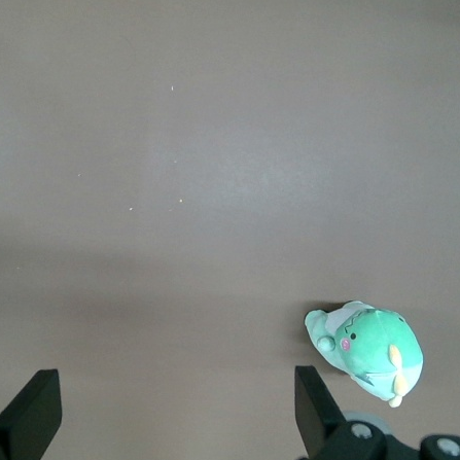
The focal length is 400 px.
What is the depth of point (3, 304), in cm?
64.3
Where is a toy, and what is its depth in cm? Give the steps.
Position in the image: (364, 341)
Endpoints: (330, 313), (418, 379)
Size in pixels = √((418 - 330)² + (379 - 313)²) = 110 px
Actual size ≈ 14.8 cm
Distance from the camera = focal length · actual size / size in pixels = 400 · 14.8 / 110 = 53.8 cm
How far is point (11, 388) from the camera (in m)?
0.65
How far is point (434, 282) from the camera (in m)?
0.67
